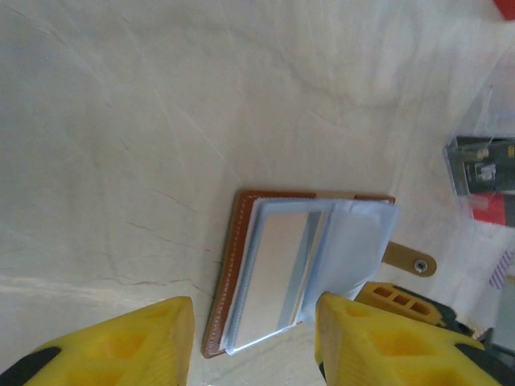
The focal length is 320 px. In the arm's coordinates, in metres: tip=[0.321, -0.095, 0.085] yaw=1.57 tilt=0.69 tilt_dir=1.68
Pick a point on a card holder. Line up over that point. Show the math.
Card holder: pixel (273, 274)
Going straight down, the gripper lands at: (159, 230)
Error right in the image ≈ 0.062 m
Error up in the image ≈ -0.047 m
Image right, in the arm's axes = (cos(yaw), sin(yaw)) = (cos(1.57), sin(1.57)) = (0.001, 1.000)
Image up, in the arm's axes = (-sin(yaw), cos(yaw)) = (-1.000, 0.001)
Move = error right · image right + error up · image up = 0.062 · (0.001, 1.000) + (-0.047) · (-1.000, 0.001) = (0.047, 0.062) m
Goal = tip + move = (0.321, -0.095) + (0.047, 0.062) = (0.368, -0.033) m
Length of the move = √(0.047² + 0.062²) = 0.078 m
Already lined up (within 0.02 m)? 0.078 ≥ 0.02, so no
